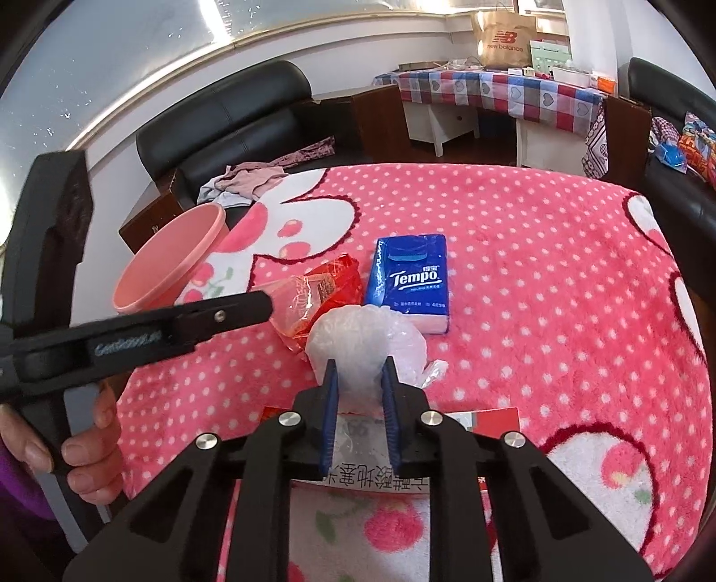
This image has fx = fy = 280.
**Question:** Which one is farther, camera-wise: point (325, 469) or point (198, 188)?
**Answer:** Point (198, 188)

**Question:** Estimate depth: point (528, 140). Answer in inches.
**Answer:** About 36.6 inches

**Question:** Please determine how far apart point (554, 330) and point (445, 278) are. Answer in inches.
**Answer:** About 3.4 inches

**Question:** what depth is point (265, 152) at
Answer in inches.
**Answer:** About 38.1 inches

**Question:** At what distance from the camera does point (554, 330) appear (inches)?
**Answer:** About 5.9 inches

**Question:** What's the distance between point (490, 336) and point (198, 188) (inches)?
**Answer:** About 44.1 inches

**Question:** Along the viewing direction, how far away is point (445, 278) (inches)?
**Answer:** About 6.7 inches

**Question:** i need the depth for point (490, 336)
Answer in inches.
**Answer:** About 6.4 inches

